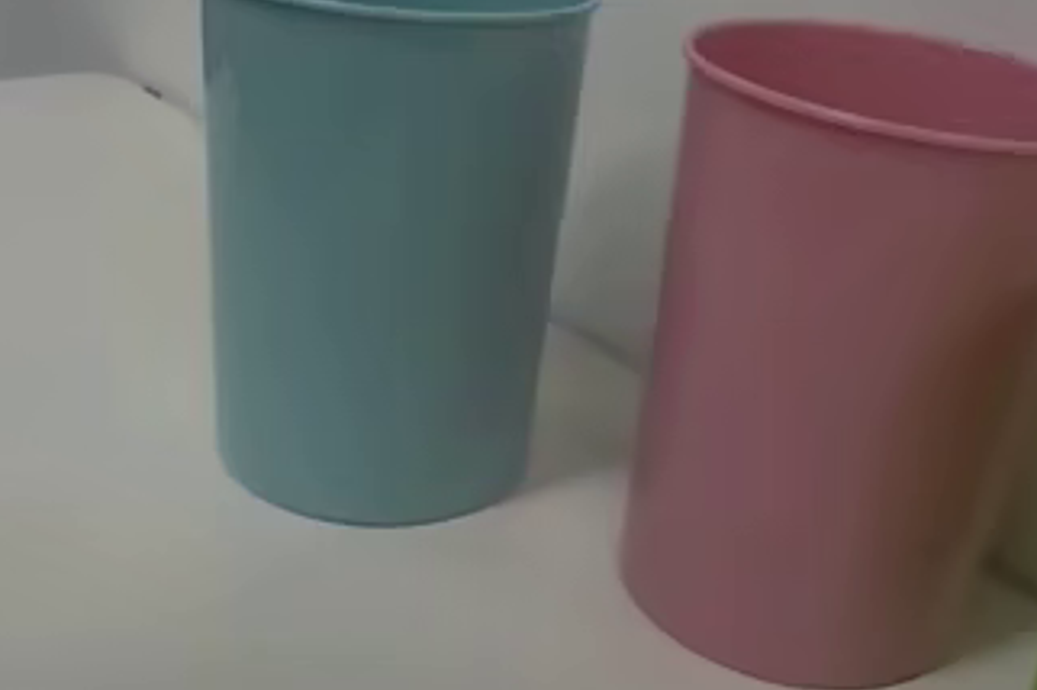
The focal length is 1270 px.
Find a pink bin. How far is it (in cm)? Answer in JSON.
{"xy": [855, 307], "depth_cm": 41.3}
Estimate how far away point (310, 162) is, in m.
0.471
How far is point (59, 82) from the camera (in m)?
1.064
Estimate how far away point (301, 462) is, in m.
0.536
